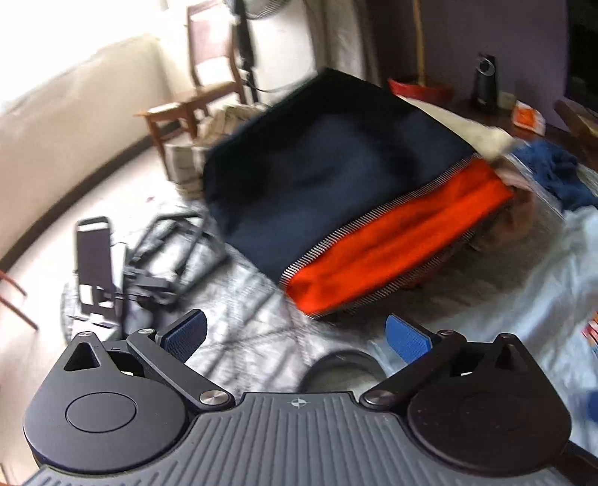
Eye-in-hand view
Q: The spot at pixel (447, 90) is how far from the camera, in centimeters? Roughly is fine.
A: Approximately 75 cm.
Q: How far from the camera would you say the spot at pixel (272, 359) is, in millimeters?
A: Approximately 190 mm.
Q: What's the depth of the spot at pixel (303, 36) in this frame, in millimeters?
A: Approximately 824 mm.
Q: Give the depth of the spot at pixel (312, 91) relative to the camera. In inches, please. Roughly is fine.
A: Approximately 10 in.
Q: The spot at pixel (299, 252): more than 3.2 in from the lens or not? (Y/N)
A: Y.
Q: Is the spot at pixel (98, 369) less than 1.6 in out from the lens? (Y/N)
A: N.
